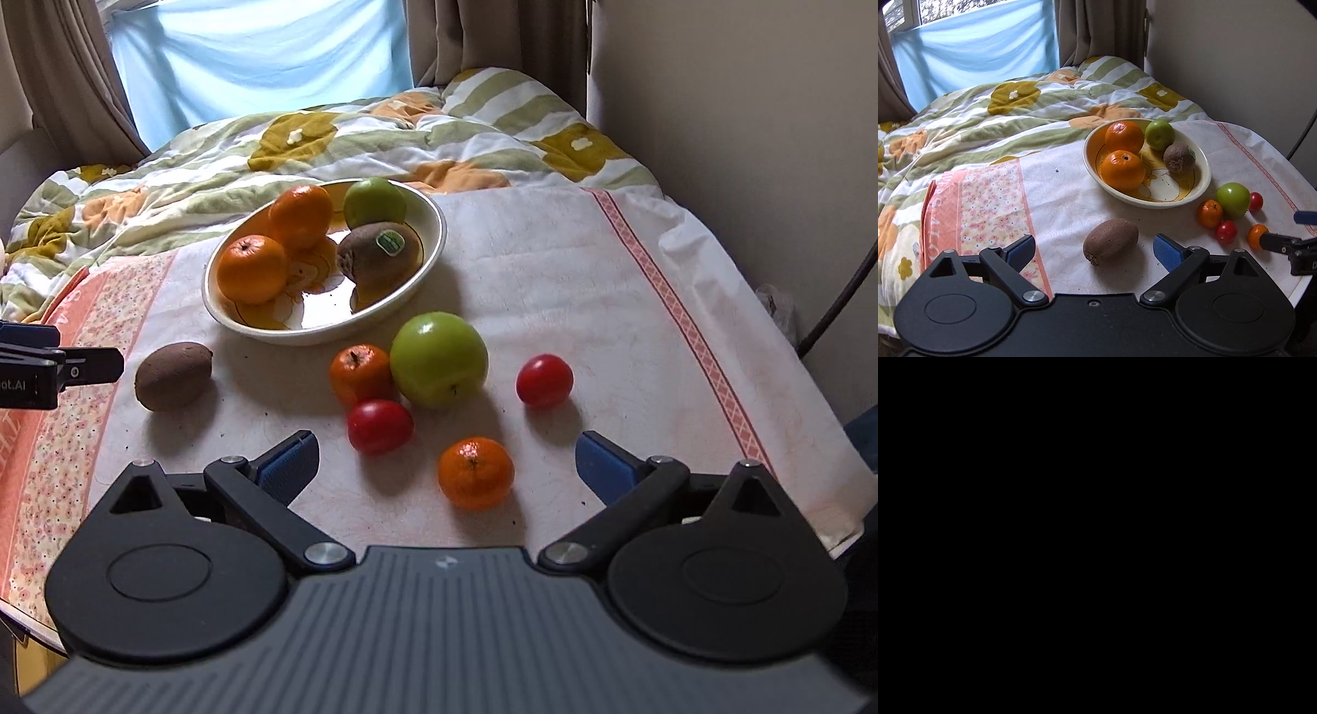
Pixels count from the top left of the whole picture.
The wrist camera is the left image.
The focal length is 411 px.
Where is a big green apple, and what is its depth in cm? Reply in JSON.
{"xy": [437, 359], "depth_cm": 21.0}
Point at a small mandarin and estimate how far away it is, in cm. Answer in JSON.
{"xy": [476, 473], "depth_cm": 18.1}
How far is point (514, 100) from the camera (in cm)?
94.6
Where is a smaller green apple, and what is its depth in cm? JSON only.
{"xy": [375, 202], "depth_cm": 30.9}
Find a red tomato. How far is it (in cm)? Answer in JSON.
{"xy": [381, 426], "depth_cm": 20.9}
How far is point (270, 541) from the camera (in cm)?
6.0
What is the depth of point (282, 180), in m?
0.792
